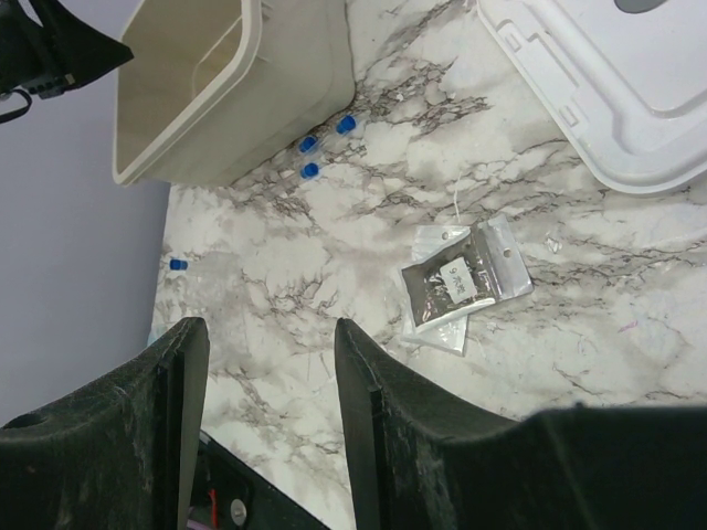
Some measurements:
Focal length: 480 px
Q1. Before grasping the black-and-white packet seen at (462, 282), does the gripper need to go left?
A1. No

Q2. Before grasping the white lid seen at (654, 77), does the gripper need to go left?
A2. No

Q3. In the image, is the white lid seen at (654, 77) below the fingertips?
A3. No.

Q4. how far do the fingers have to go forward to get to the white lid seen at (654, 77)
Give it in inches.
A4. It's 7 in.

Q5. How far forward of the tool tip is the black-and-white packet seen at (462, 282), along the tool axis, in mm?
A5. About 134 mm.

